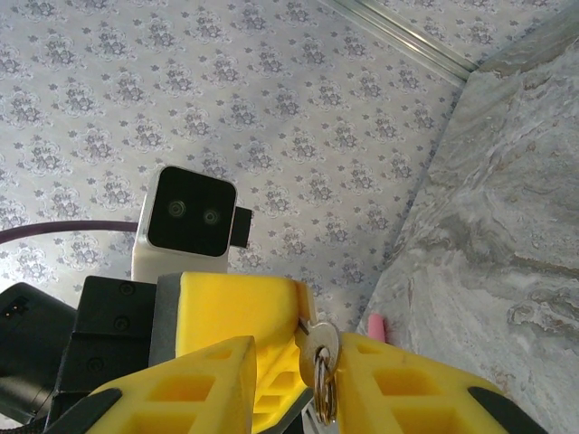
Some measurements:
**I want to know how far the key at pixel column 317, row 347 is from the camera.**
It's about 82 mm away.

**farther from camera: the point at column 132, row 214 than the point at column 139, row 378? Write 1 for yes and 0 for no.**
1

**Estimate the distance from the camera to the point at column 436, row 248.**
About 508 mm.

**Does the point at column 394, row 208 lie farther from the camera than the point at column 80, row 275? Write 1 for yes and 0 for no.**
1

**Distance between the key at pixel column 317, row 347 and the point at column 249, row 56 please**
It comes to 649 mm.

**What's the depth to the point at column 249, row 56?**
It's roughly 639 mm from the lens.

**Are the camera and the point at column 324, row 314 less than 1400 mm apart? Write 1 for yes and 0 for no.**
1

